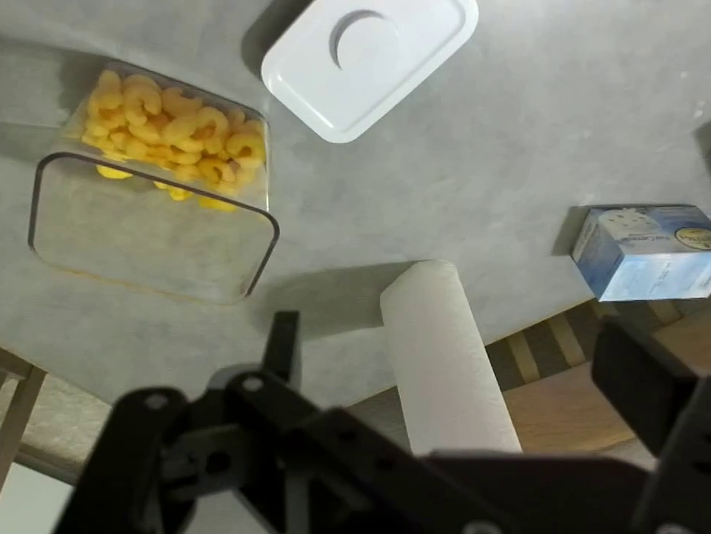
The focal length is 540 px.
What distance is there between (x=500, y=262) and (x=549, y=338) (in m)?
0.185

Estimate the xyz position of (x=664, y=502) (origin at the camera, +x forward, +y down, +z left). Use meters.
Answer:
(0.075, 0.032, -0.043)

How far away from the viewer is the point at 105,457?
0.091m

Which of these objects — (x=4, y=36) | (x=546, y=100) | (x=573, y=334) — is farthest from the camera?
(x=573, y=334)

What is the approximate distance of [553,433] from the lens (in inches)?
28.48

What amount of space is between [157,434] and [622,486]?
80 mm

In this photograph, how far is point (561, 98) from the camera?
515 millimetres

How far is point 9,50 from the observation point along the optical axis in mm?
428

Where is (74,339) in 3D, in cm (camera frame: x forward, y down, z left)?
(66.1, 8.8, 34.3)

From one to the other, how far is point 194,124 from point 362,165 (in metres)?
0.171

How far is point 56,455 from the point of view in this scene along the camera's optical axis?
89.18 inches

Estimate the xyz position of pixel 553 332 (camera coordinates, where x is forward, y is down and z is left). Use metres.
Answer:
(0.765, 0.092, -0.278)

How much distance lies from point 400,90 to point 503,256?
27.7cm

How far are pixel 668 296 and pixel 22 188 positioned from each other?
66.4cm

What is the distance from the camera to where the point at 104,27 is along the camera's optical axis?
0.425 meters

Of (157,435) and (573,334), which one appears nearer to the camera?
(157,435)

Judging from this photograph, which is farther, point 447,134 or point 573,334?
point 573,334

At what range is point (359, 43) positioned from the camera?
0.427 meters

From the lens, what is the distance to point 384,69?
44.5 cm

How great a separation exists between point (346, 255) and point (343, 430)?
52.9 cm

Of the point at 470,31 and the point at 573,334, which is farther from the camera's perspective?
the point at 573,334

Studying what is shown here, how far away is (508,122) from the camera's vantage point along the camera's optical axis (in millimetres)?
525

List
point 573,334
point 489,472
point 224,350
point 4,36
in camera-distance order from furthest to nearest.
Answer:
1. point 573,334
2. point 224,350
3. point 4,36
4. point 489,472
